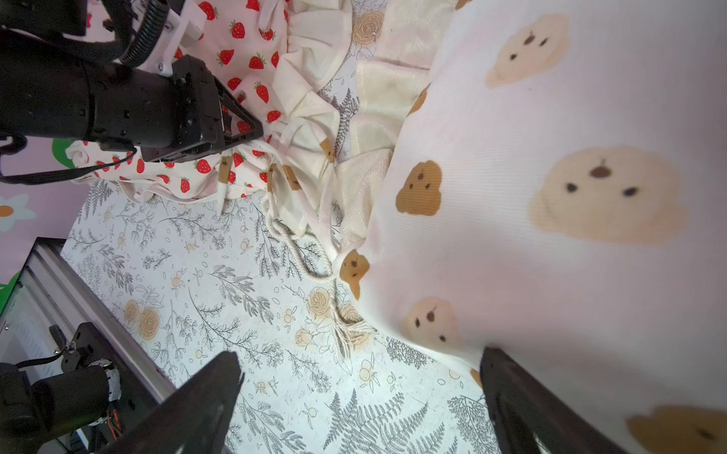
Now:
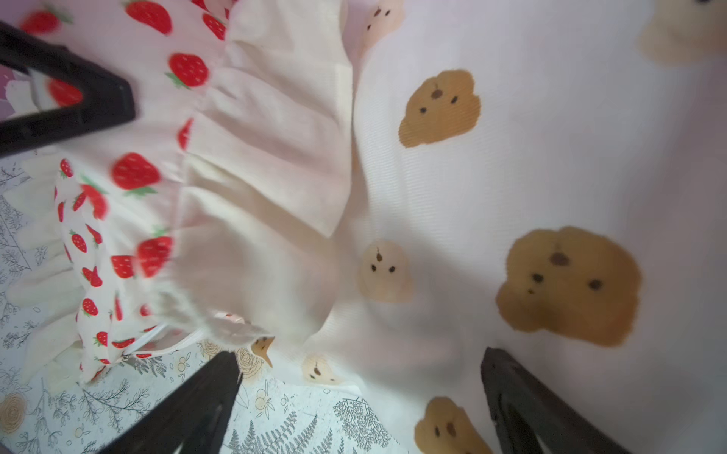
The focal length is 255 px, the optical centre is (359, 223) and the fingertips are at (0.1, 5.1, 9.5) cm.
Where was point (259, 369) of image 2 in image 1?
[366, 340]
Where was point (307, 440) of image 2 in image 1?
[414, 427]
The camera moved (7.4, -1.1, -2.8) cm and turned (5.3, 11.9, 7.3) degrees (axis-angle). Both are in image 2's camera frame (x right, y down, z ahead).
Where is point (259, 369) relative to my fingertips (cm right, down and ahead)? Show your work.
Match in image 1: (366, 340)
Lens distortion: small
Without the rotation = (366, 340) rotated by (-5.3, -11.9, -7.3) degrees = (329, 373)
Shift in x = 329 - 259 = 70 px
Pixels from centre = 329 - 359 = -30 px
Depth = (focal length · move right - pixels from centre · move ahead) / shift = (255 · 7.4 - (-30) · (-2.8)) / 70 = (1887 - 84) / 70 = 1803 / 70 = 25.8 cm
Right of the camera ≈ -10.1 cm
Down from the camera ≈ 13.7 cm
From the fingertips = (right, down, depth) - fingertips = (-10.1, 13.7, 25.8) - (0.1, 5.1, 9.5) = (-10.2, 8.6, 16.3) cm
Is that point where the fingertips would close? no
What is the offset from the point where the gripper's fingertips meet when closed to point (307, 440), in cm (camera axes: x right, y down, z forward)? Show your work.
Match in image 1: (414, 427)
Lens distortion: small
Without the rotation = (414, 427) rotated by (-5.3, -11.9, -7.3) degrees = (391, 455)
Shift in x = 391 - 307 = 84 px
Pixels from centre = 391 - 359 = 32 px
Depth = (focal length · move right - pixels from centre · move ahead) / shift = (255 · 7.4 - 32 · (-2.8)) / 84 = (1887 - (-89.6)) / 84 = 1976.6 / 84 = 23.5 cm
Right of the camera ≈ -4.8 cm
Down from the camera ≈ 18.7 cm
From the fingertips = (right, down, depth) - fingertips = (-4.8, 18.7, 23.5) - (0.1, 5.1, 9.5) = (-4.9, 13.6, 14.0) cm
Is that point where the fingertips would close? no
